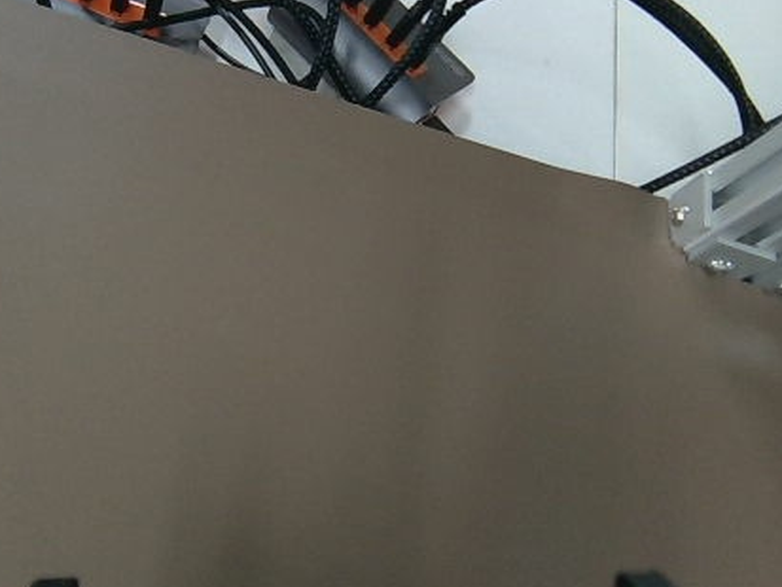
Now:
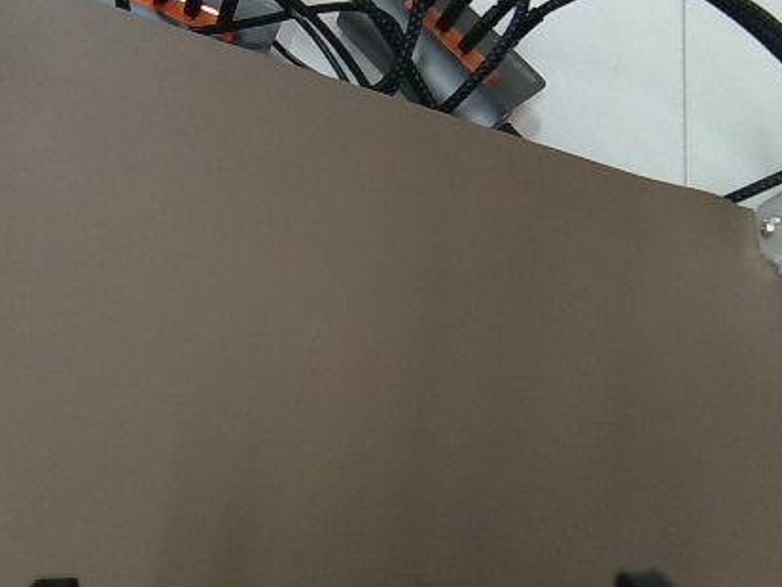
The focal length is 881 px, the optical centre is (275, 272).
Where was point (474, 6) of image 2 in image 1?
[402, 0]
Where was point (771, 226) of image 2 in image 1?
[681, 214]
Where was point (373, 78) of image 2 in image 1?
[300, 73]
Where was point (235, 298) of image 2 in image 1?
[146, 290]
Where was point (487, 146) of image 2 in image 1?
[401, 139]
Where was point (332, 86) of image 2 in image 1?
[247, 80]
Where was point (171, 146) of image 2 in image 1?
[84, 141]
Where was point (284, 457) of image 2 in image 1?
[191, 445]
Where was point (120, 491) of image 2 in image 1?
[25, 480]
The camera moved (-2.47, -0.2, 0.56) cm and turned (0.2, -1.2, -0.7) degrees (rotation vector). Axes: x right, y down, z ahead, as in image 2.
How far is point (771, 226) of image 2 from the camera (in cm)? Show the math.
Match in image 1: (681, 214)
Lens distortion: small
Without the rotation = (681, 214) rotated by (-0.2, 1.2, 0.7) degrees = (704, 222)
Disparity in x = 704 - 771 = -67 px
Pixels from centre = 704 - 275 = 429 px
Depth = (focal length × move right - pixels from centre × move ahead) / disparity = (881 × (-2.47) - 429 × 0.56) / (-67) = (-2176.07 - 240.24) / (-67) = -2416.31 / (-67) = 36.1 cm
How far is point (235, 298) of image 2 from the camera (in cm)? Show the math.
Match in image 1: (146, 290)
Lens distortion: small
Without the rotation = (146, 290) rotated by (-0.2, 1.2, 0.7) degrees = (165, 292)
Disparity in x = 165 - 235 = -70 px
Pixels from centre = 165 - 275 = -110 px
Depth = (focal length × move right - pixels from centre × move ahead) / disparity = (881 × (-2.47) - (-110) × 0.56) / (-70) = (-2176.07 - (-61.6)) / (-70) = -2114.47 / (-70) = 30.2 cm
